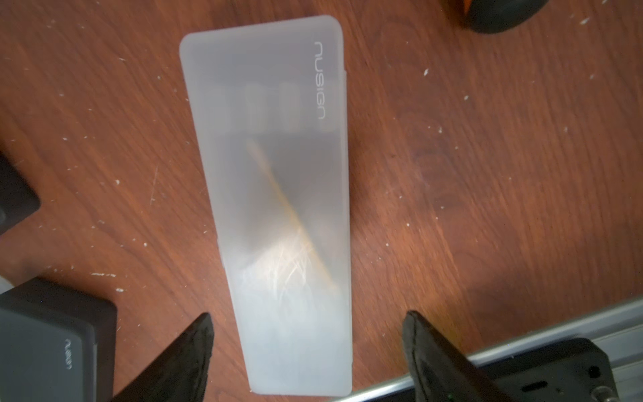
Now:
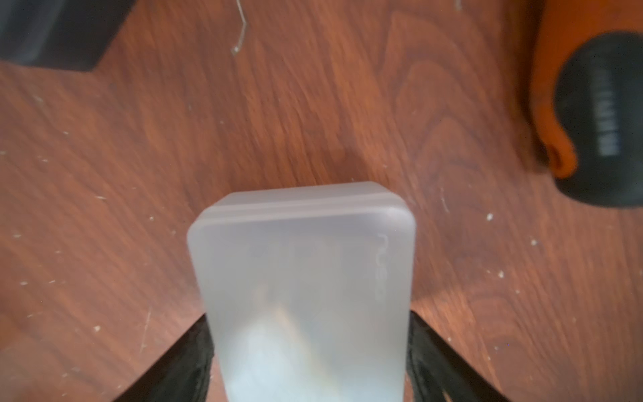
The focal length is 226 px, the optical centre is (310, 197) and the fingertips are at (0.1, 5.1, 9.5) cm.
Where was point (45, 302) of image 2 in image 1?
[80, 156]
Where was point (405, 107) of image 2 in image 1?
out of view
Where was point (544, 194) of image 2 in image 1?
[470, 48]
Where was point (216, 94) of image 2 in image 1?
out of view
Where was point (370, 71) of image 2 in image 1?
out of view
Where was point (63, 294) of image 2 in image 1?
[93, 148]
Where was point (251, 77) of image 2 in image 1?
out of view
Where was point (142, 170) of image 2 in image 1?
[152, 34]
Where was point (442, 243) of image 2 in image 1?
[388, 99]
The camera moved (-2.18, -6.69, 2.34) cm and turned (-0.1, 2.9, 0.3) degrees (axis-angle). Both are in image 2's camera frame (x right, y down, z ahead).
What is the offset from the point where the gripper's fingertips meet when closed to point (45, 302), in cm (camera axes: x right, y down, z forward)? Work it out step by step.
In image 1: (80, 156)
Lens distortion: small
Without the rotation = (80, 156) rotated by (0.1, -2.9, -0.3) degrees = (55, 155)
Shift in y = 155 - 302 = -147 px
Pixels from centre = 155 - 197 = -42 px
Depth = (focal length * move down - pixels from centre * move ahead) / shift = (226 * (-6.69) - (-42) * 2.34) / (-147) = (-1511.94 - (-98.28)) / (-147) = -1413.66 / (-147) = 9.6 cm
Right of the camera: about -11.3 cm
Down from the camera: about 4.2 cm
From the fingertips = (right, down, depth) - fingertips = (-11.3, 4.2, 9.6) - (0.1, 5.1, 9.5) = (-11.4, -0.9, 0.1) cm
Between the fingers? no
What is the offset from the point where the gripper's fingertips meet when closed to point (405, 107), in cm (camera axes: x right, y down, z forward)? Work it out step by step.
In image 1: out of view, so can't triangulate
Estimated depth: about 8.0 cm
Right of the camera: about 3.4 cm
Down from the camera: about -3.0 cm
From the fingertips = (right, down, depth) - fingertips = (3.4, -3.0, 8.0) - (0.1, 5.1, 9.5) = (3.3, -8.1, -1.5) cm
Between the fingers? no
